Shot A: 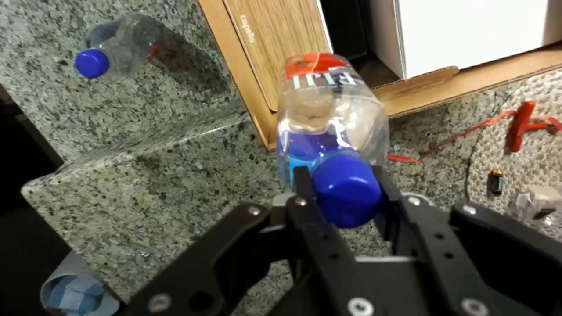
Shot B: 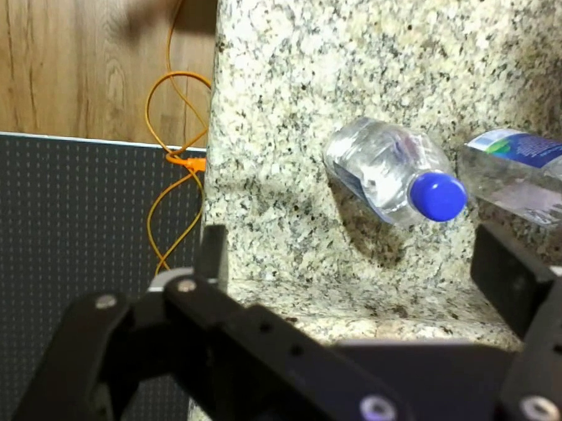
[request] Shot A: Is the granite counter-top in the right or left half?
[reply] left
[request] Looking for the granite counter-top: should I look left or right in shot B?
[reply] right
